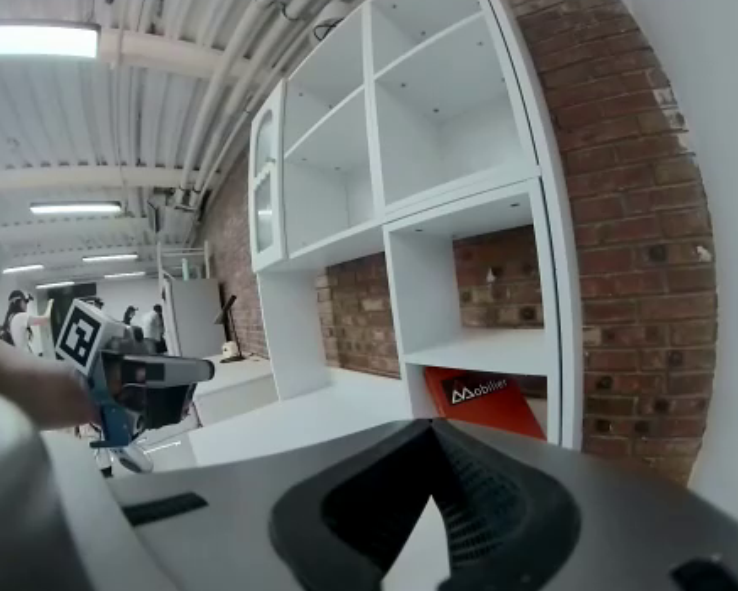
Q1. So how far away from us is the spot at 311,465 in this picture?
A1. ~6.6 centimeters

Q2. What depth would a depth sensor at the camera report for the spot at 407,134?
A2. ~50.8 centimeters

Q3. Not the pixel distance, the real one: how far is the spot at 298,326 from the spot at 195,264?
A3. ~340.4 centimeters

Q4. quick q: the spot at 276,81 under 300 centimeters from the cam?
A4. Yep

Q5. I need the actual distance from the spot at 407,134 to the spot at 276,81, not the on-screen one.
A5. ~148.5 centimeters

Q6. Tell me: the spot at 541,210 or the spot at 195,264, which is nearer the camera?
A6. The spot at 541,210

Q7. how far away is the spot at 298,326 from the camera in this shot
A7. ~107.4 centimeters

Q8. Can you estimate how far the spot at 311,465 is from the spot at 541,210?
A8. ~33.3 centimeters

